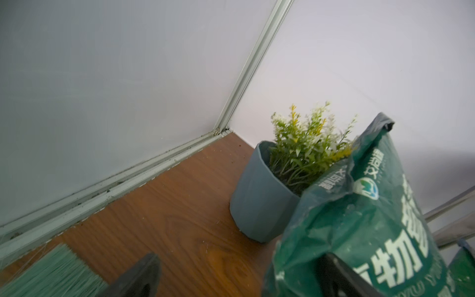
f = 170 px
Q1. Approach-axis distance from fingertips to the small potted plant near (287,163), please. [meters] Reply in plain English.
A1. Counting only the direction the gripper points, the small potted plant near (287,163) is ahead of the jaw tips by 0.140 meters.

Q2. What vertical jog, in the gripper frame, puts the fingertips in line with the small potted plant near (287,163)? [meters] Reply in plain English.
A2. The gripper's vertical error to the small potted plant near (287,163), expressed in its own frame, is 0.024 meters down.

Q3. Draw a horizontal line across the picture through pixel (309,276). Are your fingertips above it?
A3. Yes.

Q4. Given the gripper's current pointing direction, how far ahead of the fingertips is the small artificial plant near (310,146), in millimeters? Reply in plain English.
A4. The forward offset of the small artificial plant near (310,146) from the gripper's fingertips along the tool axis is 128 millimeters.

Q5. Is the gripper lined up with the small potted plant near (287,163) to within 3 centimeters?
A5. no

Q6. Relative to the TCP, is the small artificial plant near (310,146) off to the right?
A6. yes

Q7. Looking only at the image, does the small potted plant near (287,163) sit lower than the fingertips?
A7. No.

